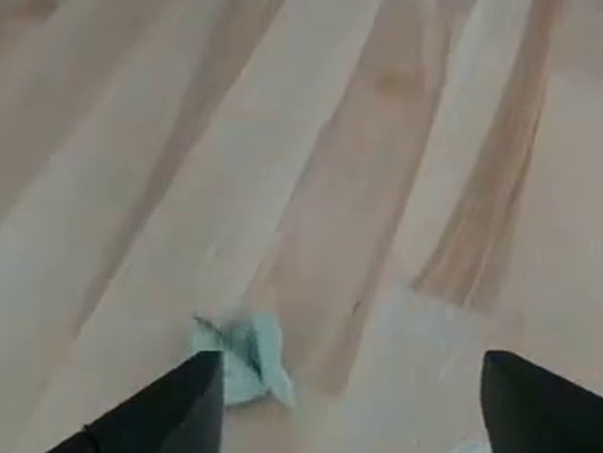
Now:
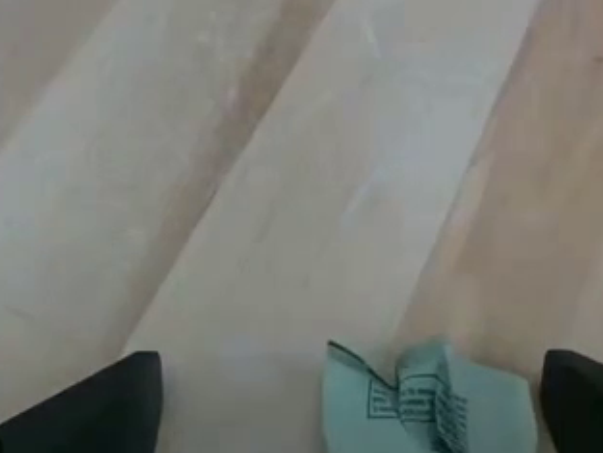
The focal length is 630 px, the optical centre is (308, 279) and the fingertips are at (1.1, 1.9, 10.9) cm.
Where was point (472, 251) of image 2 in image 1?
[276, 273]
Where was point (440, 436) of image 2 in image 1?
[252, 359]
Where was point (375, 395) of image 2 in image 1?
[220, 341]
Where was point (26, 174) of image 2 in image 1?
[16, 240]
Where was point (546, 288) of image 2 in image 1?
[315, 290]
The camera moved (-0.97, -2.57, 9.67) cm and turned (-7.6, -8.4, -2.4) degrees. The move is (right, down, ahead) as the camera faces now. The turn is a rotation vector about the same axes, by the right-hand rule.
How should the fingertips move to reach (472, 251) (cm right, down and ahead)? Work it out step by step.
Same point in image 1: (276, 273)
Lens distortion: small
Without the rotation = (276, 273) rotated by (7.6, 8.4, 2.4) degrees = (371, 189)
Parallax in x = 371 - 472 = -101 px
Pixels from centre = 371 - 308 = 63 px
Depth = (focal length · move right - pixels from centre · move ahead) / parallax = (630 · (-0.97) - 63 · 9.67) / (-101) = (-611.1 - 609.21) / (-101) = -1220.31 / (-101) = 12.1 cm
Right of the camera = (x - centre x) · depth / focal length = (472 - 308) · 12.1 / 630 = 3.1 cm
Down from the camera = (y - centre y) · depth / focal length = (251 - 279) · 12.1 / 630 = -0.5 cm
Offset = (right, down, depth) - fingertips = (3.1, -0.5, 12.1) - (1.1, 1.9, 10.9) = (2.0, -2.4, 1.2) cm
If I closed now, would that point be between the fingertips? no
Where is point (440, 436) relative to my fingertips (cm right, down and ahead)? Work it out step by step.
Same point in image 1: (252, 359)
Lens distortion: small
Without the rotation = (252, 359) rotated by (7.6, 8.4, 2.4) degrees = (343, 274)
Parallax in y = 274 - 436 = -162 px
Pixels from centre = 274 - 279 = -5 px
Depth = (focal length · move down - pixels from centre · move ahead) / parallax = (630 · (-2.57) - (-5) · 9.67) / (-162) = (-1619.1 - (-48.35)) / (-162) = -1570.75 / (-162) = 9.7 cm
Right of the camera = (x - centre x) · depth / focal length = (440 - 308) · 9.7 / 630 = 2.0 cm
Down from the camera = (y - centre y) · depth / focal length = (436 - 279) · 9.7 / 630 = 2.4 cm
Offset = (right, down, depth) - fingertips = (2.0, 2.4, 9.7) - (1.1, 1.9, 10.9) = (0.9, 0.5, -1.2) cm
If I closed now, would that point be between the fingertips? yes
